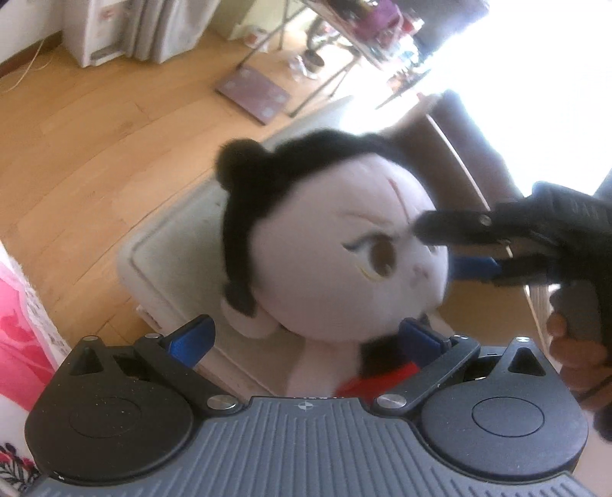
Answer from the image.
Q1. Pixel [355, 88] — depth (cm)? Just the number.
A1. 131.7

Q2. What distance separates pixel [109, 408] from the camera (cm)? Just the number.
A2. 5.0

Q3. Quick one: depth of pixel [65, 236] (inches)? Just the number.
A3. 18.5

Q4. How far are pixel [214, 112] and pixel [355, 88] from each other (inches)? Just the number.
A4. 34.7

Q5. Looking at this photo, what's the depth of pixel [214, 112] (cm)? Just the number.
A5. 78.8

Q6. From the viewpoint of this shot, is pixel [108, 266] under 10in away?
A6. no

